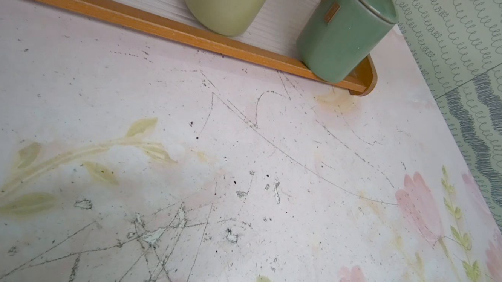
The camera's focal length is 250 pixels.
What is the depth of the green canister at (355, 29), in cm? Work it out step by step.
Physical size ≈ 7.4 cm
Opposite edges: (318, 5), (376, 43)
Size in pixels = √((376 − 318)² + (43 − 5)²) = 69 px
Distance from the camera = focal length × physical size ÷ size in pixels = 250 × 7.4 ÷ 69 = 26.8 cm
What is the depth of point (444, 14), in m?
0.588
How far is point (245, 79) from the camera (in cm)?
28.4
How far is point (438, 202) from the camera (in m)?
0.414
